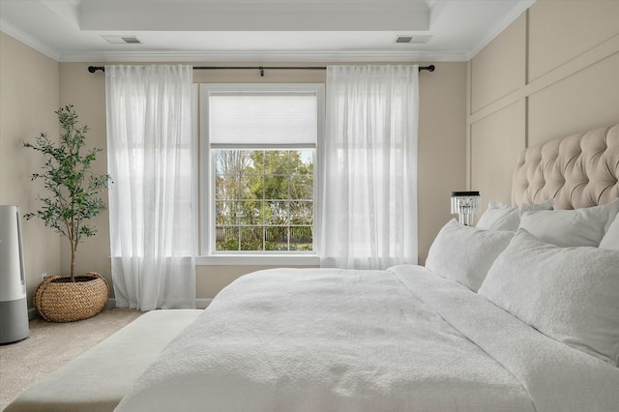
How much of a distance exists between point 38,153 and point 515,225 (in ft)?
14.0

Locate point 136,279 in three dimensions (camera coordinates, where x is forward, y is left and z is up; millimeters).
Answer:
(4258, 1780, -753)

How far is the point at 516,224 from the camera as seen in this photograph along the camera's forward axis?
2.39 metres

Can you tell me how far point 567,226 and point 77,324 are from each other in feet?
12.9

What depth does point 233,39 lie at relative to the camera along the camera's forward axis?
394cm

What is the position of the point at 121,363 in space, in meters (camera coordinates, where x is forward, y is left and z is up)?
(1.67, 0.76, -0.64)

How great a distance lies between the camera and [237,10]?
3.74m

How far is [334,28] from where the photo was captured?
3770 millimetres

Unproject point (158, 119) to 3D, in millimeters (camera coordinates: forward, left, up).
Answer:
(4254, 1560, 892)

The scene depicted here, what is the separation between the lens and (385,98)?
426 cm

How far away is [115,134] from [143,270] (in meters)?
1.43

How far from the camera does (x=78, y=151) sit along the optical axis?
4.25 meters

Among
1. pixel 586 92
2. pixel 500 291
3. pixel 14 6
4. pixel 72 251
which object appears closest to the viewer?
pixel 500 291

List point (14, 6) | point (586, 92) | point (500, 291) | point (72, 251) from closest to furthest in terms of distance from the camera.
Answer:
point (500, 291) < point (586, 92) < point (14, 6) < point (72, 251)

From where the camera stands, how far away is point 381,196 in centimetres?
426

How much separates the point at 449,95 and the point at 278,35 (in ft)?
6.24

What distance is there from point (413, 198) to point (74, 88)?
12.3ft

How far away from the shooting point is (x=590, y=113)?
2.45 metres

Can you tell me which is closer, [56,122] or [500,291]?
[500,291]

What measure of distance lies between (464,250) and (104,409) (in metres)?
1.78

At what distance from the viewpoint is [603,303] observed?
4.09ft

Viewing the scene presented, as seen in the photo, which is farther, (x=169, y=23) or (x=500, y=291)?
(x=169, y=23)

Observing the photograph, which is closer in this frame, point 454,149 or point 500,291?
point 500,291
